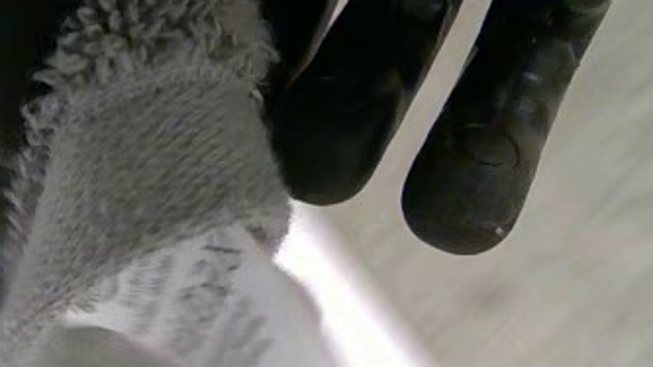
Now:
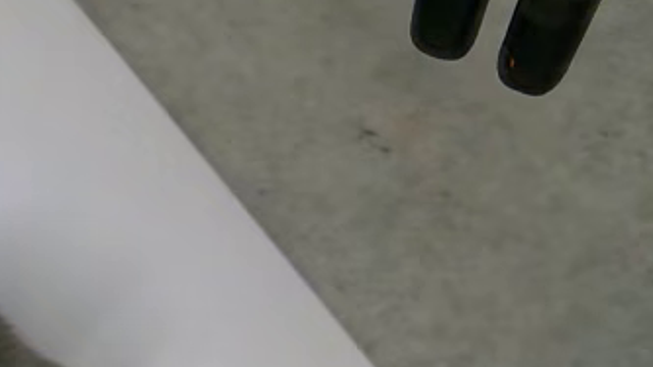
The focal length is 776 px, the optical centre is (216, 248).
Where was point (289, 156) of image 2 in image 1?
out of view
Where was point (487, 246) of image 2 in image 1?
out of view
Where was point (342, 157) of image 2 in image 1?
out of view
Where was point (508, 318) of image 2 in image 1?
out of view
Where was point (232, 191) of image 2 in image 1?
out of view
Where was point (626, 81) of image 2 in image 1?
out of view
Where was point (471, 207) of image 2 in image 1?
out of view
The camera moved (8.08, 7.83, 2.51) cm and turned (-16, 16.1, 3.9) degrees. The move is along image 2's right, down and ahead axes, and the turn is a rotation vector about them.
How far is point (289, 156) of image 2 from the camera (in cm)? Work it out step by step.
Match in image 1: out of view, so can't triangulate
Depth: about 58.0 cm
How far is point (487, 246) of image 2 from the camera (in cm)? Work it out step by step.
Match in image 1: out of view, so can't triangulate
Depth: about 56.4 cm
